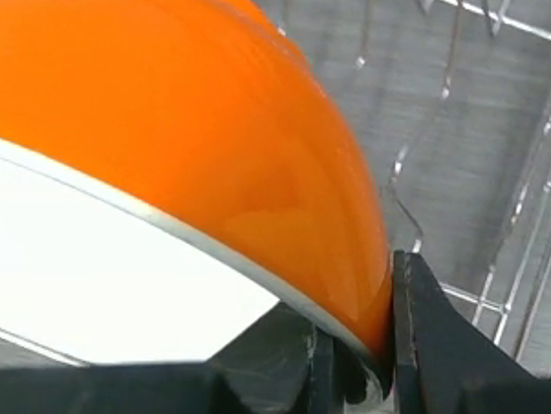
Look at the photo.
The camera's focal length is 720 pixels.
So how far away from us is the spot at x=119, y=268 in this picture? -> The z-distance from the camera to the spot at x=119, y=268 is 17.4 cm.
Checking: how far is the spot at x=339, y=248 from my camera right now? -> Seen from the camera, the spot at x=339, y=248 lies at a depth of 10.2 cm.
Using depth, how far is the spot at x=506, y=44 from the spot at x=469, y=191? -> The spot at x=469, y=191 lies at a distance from the spot at x=506, y=44 of about 6.8 cm.
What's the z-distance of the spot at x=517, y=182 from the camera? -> The distance between the lens and the spot at x=517, y=182 is 29.1 cm.
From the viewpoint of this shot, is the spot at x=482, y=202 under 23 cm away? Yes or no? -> no
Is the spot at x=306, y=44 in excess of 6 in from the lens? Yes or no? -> yes
